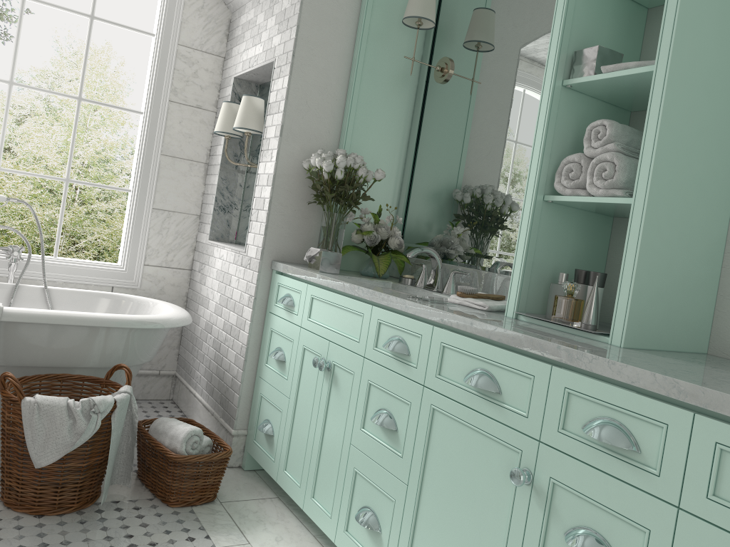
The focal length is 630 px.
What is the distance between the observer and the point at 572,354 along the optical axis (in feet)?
5.44

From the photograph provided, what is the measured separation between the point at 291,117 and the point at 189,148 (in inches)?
48.6

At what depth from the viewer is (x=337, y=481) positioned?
8.45 feet

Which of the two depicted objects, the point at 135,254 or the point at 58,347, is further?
the point at 135,254

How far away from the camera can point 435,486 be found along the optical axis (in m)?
2.07

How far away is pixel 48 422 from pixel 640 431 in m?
2.18

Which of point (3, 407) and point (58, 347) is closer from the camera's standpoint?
point (3, 407)

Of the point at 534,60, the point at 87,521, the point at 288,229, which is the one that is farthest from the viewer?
the point at 288,229

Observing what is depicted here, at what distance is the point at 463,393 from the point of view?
2.00 meters

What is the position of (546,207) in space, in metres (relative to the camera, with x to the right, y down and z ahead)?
(0.65, -0.14, 2.27)

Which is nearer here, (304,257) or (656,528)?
(656,528)

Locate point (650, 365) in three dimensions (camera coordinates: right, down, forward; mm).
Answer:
(713, 295, 1576)

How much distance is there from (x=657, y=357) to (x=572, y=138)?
897 mm

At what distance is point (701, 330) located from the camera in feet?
6.75

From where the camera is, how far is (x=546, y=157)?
2.24m

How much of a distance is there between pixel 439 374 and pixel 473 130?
156 centimetres

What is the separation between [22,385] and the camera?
2837mm

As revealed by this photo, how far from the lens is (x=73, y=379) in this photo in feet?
9.83

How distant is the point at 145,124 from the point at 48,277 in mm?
1153

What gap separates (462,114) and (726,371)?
6.57 feet

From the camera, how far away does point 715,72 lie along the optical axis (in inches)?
77.4

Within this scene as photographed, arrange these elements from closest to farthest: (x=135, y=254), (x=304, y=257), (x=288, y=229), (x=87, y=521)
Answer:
(x=87, y=521)
(x=304, y=257)
(x=288, y=229)
(x=135, y=254)

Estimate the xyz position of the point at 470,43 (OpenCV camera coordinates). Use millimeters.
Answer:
(564, -1087, 3364)
